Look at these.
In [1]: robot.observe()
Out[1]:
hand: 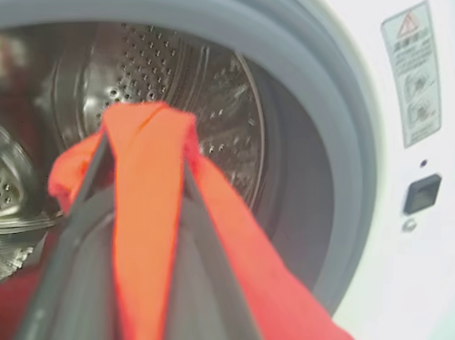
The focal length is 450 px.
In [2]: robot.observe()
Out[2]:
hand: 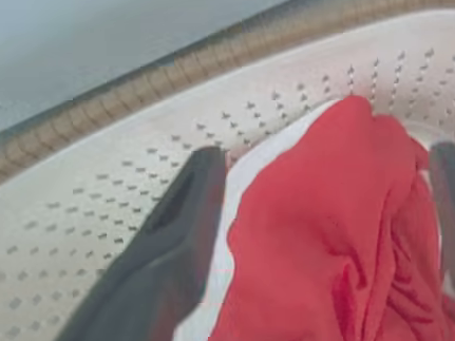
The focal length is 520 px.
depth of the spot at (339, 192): 247 mm
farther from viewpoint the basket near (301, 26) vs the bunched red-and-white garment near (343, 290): The bunched red-and-white garment
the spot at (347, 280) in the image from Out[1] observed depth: 301 mm
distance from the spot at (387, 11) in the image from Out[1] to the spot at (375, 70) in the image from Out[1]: 28 mm
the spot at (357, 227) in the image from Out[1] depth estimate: 273 mm
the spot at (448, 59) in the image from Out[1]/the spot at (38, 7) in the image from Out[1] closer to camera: The spot at (38, 7) in the image from Out[1]
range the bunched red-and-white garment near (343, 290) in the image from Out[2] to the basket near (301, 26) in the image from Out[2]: 120 mm
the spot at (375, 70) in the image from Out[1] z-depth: 220 mm
